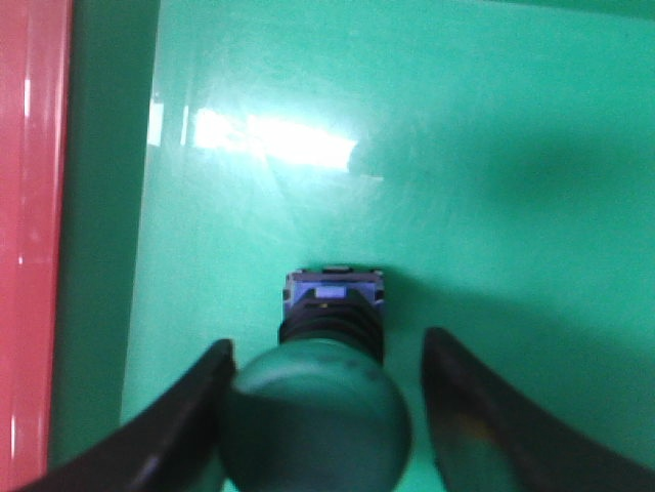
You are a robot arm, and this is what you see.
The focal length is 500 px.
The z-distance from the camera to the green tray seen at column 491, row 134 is 16.5 centimeters.
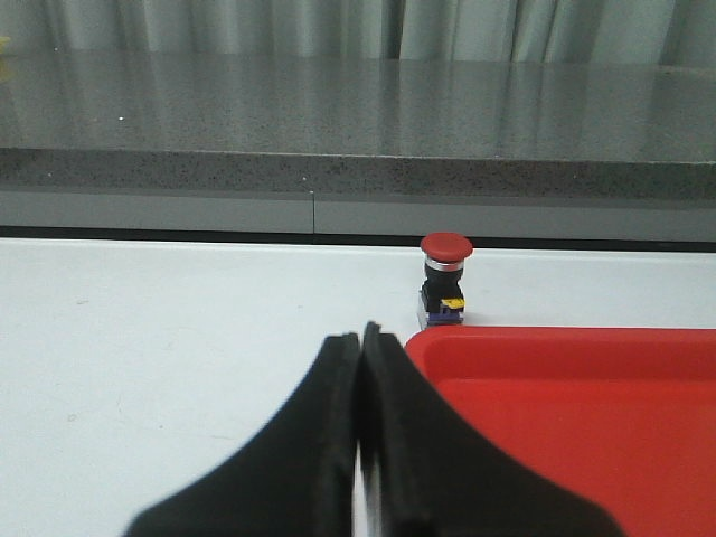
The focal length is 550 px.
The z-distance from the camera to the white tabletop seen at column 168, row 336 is 42.7 centimeters.
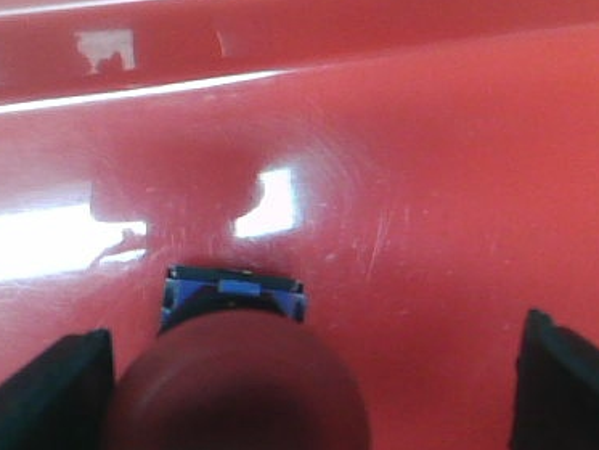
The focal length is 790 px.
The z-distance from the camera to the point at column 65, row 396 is 9.8 centimeters.
